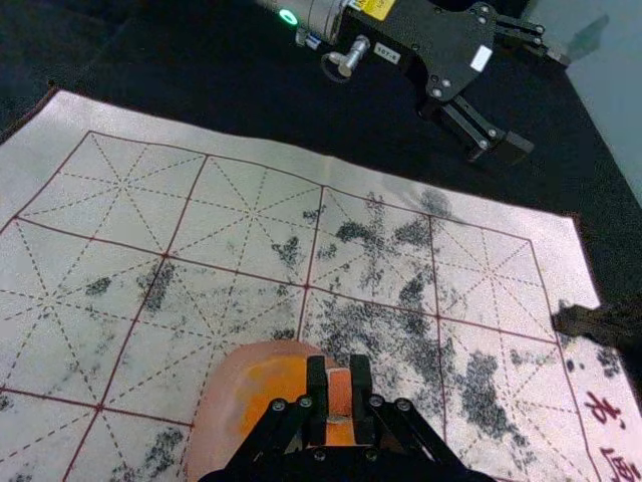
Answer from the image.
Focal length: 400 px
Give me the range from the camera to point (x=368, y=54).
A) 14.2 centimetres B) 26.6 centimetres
B
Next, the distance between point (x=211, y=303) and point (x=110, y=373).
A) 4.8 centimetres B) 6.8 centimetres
B
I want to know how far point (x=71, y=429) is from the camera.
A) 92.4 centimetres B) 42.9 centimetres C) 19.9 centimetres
C
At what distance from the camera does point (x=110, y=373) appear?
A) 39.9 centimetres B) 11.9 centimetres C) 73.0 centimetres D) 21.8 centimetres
D
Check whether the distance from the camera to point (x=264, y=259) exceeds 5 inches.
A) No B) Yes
B
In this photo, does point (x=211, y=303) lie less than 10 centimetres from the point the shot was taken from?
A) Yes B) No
B
